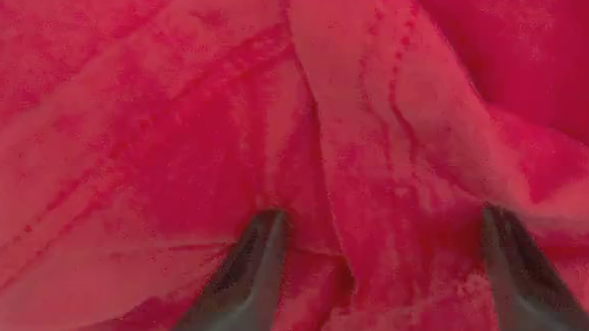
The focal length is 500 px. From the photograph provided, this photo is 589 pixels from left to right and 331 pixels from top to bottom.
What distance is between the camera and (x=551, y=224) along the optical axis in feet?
0.32

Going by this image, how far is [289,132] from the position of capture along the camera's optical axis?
0.11 metres

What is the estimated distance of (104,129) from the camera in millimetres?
105

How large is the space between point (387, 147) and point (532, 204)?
0.03 meters

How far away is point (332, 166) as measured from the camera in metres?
0.10

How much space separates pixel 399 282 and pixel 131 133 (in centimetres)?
6.4

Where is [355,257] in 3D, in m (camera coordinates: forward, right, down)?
(0.104, 0.013, 0.020)

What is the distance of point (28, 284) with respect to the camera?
106 millimetres

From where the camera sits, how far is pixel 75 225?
104 millimetres

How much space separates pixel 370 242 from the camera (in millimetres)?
103

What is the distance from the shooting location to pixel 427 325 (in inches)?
3.96

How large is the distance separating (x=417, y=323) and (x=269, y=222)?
1.50 inches

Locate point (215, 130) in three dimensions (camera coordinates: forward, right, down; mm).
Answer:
(107, -16, -7)
